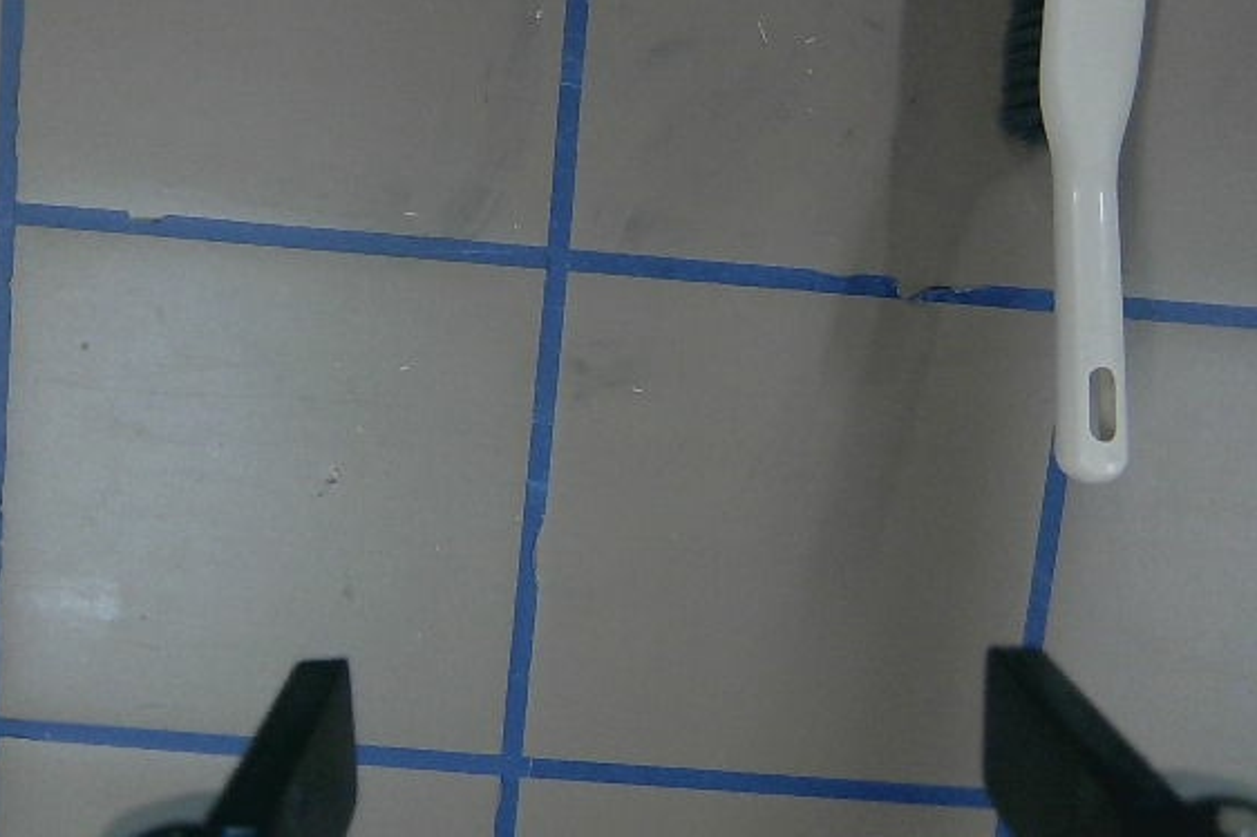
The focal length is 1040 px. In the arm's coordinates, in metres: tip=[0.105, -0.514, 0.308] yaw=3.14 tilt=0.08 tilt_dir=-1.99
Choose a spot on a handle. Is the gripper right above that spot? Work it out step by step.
Handle: at (1083, 215)
Going straight down, the gripper lands at: (596, 408)
Offset right in the image ≈ 0.188 m
Offset up in the image ≈ 0.079 m
Image right, in the arm's axes = (cos(yaw), sin(yaw)) = (cos(3.14), sin(3.14)) = (-1.000, 0.002)
Image up, in the arm's axes = (-sin(yaw), cos(yaw)) = (-0.002, -1.000)
Move = offset right · image right + offset up · image up = 0.188 · (-1.000, 0.002) + 0.079 · (-0.002, -1.000) = (-0.188, -0.079) m
Target = tip + move = (0.105, -0.514) + (-0.188, -0.079) = (-0.083, -0.593) m
Length of the move = √((-0.188)² + (-0.079)²) = 0.204 m
Lined up (within 0.02 m)? 0.204 ≥ 0.02, so no
